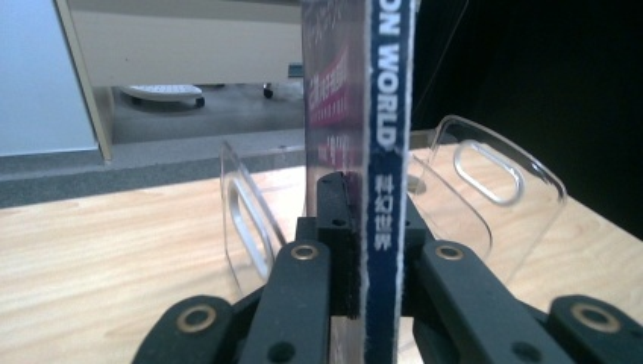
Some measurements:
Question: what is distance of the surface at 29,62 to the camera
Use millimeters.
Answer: Roughly 1067mm.

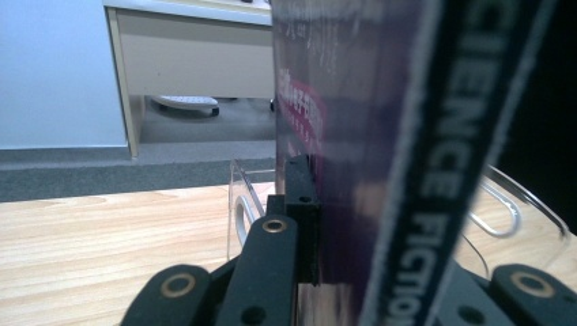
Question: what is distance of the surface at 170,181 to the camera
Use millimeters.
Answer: Roughly 1318mm.

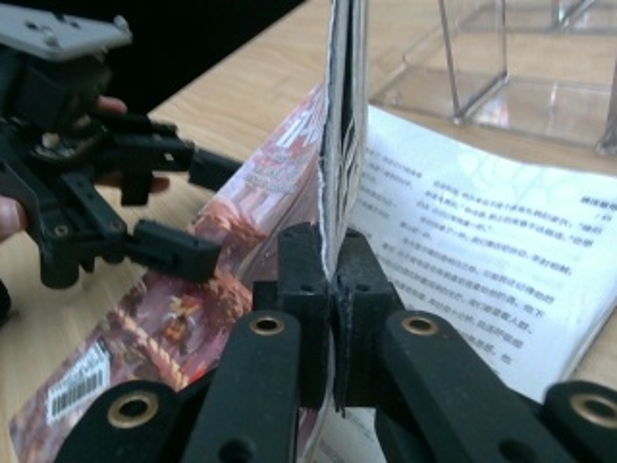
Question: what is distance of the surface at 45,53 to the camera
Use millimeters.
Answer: Roughly 182mm.

